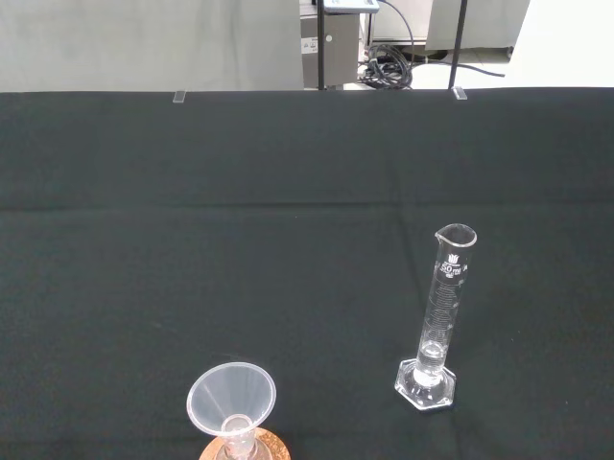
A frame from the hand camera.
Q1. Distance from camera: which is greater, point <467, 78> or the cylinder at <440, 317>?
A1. point <467, 78>

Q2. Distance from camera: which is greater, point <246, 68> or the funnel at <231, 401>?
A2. point <246, 68>

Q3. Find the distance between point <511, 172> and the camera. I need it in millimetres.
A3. 864 mm

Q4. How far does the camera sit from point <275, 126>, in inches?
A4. 37.8 in

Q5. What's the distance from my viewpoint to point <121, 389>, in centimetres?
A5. 58.0 cm

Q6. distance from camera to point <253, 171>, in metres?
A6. 0.866 m

